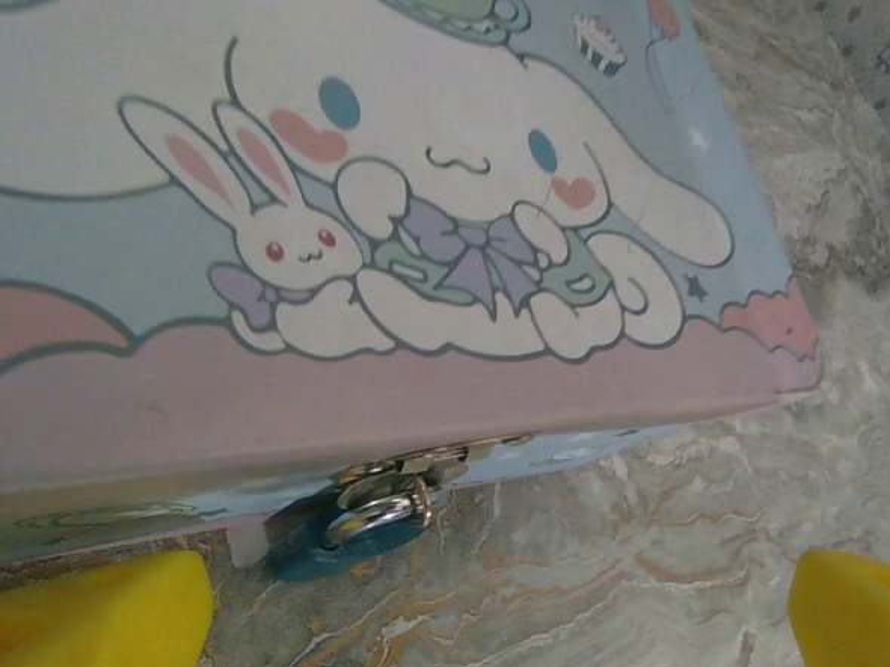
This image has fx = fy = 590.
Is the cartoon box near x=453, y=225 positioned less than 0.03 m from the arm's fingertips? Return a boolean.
False
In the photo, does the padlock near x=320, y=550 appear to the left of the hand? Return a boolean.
True
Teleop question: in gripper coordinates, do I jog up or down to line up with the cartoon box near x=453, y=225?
It's up in the gripper's frame.
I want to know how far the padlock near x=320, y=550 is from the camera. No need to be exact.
That's 0.11 m.
